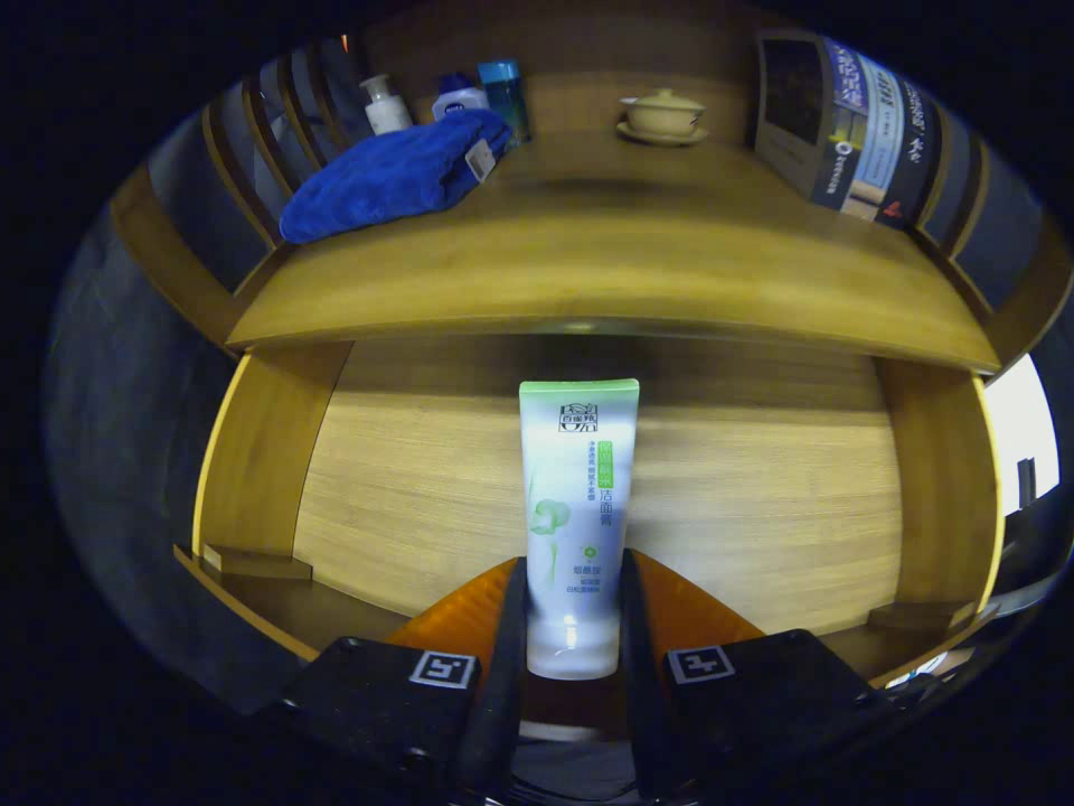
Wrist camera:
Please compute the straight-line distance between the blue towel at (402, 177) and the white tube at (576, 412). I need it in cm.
Estimated: 24.3 cm.
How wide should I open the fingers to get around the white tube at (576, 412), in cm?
I'd estimate 3.3 cm.
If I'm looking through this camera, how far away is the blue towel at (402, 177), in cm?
It's 18.7 cm away.
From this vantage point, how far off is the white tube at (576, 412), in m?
It's about 0.125 m away.
